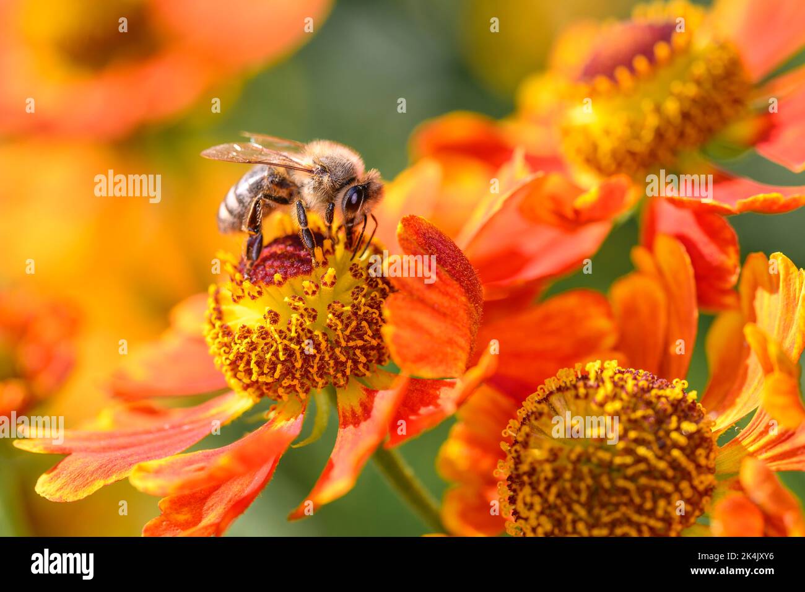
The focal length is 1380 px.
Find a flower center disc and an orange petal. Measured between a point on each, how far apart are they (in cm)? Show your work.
Flower center disc: at (608, 457), depth ≈ 8.6 cm
Orange petal: at (127, 447), depth ≈ 10.1 cm
Difference in the image plane ≈ 3.3 cm
Depth difference = 10.1 - 8.6 = 1.5 cm
Straight-line distance = √(difference in the image plane² + depth difference²) = √(3.3² + 1.5²) = 3.6 cm
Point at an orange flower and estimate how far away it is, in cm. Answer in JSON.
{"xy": [289, 370], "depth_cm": 9.9}
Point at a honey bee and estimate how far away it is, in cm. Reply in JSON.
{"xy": [296, 189], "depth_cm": 10.5}
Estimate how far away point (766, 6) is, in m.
0.123
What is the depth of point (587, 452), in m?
0.086
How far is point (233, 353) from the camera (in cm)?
10.1
